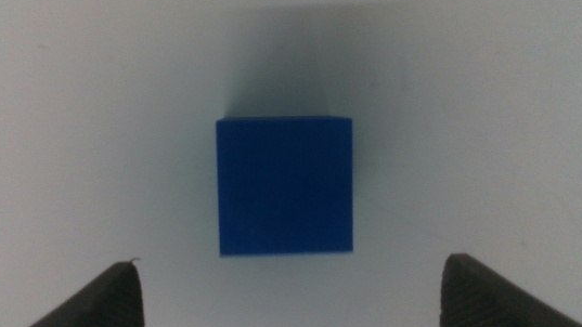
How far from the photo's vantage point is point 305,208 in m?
0.18

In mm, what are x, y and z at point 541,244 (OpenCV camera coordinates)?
(118, 38, 237)

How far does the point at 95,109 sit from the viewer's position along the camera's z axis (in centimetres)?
21.3

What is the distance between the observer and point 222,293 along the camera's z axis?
0.750ft

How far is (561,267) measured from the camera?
9.43 inches

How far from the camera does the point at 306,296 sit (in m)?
0.23

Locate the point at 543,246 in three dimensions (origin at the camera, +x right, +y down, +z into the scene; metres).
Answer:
(0.119, 0.039, 0.238)

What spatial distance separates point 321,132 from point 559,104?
0.12m

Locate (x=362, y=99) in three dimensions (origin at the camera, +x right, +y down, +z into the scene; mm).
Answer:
(32, -29, 221)

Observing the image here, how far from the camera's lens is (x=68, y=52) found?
0.21 m

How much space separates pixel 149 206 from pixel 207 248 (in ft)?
0.11

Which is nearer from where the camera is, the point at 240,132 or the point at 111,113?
the point at 240,132

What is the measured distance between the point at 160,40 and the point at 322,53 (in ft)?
0.23

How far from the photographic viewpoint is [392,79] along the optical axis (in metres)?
0.22

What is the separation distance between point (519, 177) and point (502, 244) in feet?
0.11

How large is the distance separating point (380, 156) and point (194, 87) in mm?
89

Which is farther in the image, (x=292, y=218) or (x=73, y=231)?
(x=73, y=231)

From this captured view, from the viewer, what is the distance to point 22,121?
0.21 metres

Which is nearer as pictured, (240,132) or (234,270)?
(240,132)

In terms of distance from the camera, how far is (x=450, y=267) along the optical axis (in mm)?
114
